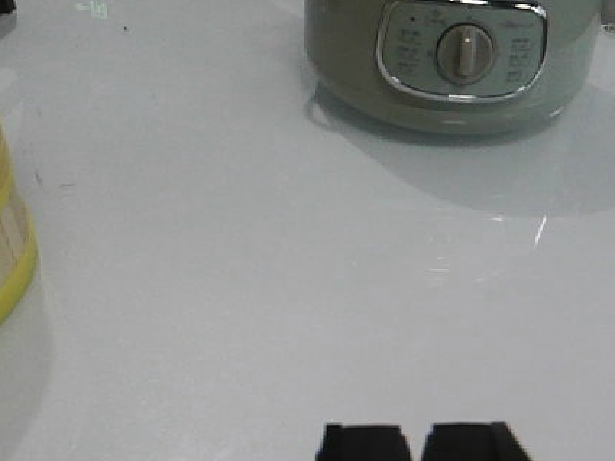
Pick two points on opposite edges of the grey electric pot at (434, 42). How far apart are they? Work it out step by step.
Actual span ≈ 22.9 cm
Opposite edges: (306, 44), (594, 44)
Span in the image = 594 - 306 = 288 px
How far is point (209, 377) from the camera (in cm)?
37.5
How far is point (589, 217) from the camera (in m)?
0.515
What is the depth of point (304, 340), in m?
0.399
